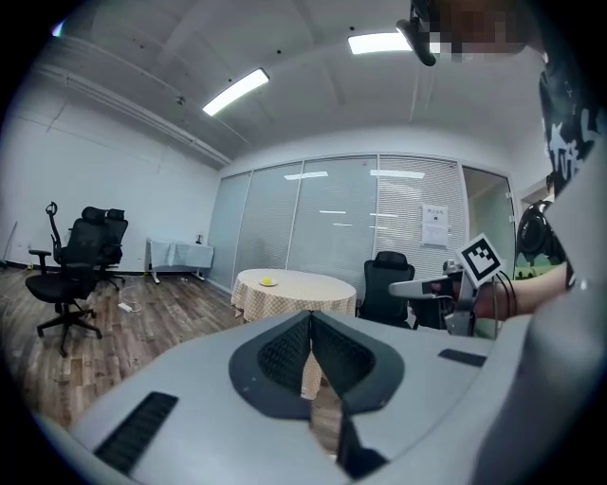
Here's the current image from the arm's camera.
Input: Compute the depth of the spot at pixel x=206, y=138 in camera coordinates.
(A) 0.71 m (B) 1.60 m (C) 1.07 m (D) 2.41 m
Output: (D)
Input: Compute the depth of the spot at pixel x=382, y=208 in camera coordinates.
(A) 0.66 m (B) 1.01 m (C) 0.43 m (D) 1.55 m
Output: (D)
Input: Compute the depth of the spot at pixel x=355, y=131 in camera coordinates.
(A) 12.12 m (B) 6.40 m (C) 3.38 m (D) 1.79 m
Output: (D)
